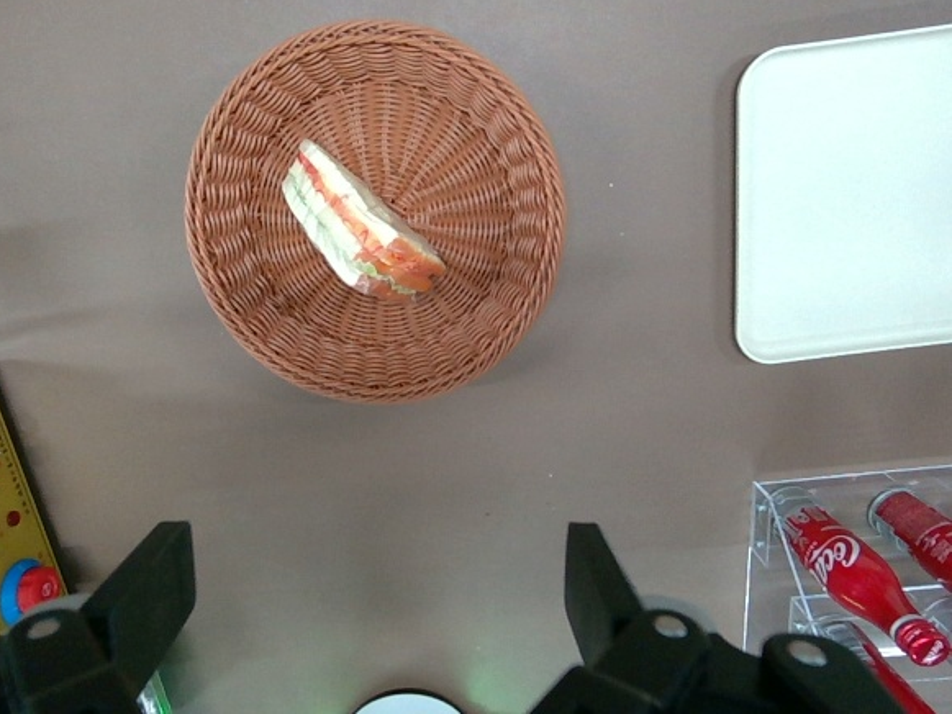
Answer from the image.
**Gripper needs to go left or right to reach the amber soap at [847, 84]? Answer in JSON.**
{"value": null}

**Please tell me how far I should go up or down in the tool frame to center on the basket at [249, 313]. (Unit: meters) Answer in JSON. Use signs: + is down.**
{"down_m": -0.005}

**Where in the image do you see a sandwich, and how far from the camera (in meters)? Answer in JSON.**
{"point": [359, 223], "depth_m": 0.433}

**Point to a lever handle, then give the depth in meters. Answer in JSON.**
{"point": null, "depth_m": null}

